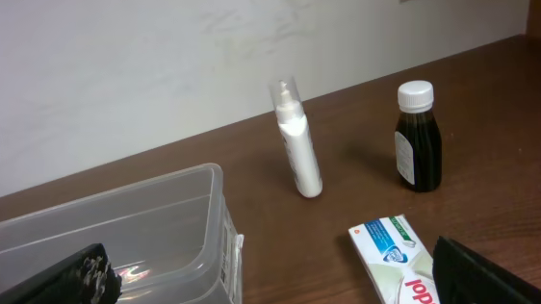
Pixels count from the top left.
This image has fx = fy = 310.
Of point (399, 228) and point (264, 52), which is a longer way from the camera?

It would be point (264, 52).

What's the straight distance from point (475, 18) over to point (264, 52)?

I get 411 millimetres.

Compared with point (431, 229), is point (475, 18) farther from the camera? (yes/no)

Yes

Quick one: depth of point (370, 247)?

The depth is 261 millimetres.

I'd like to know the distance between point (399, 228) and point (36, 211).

~601 millimetres

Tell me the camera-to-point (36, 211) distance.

Approximately 545 millimetres.

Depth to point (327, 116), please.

Approximately 539 millimetres.

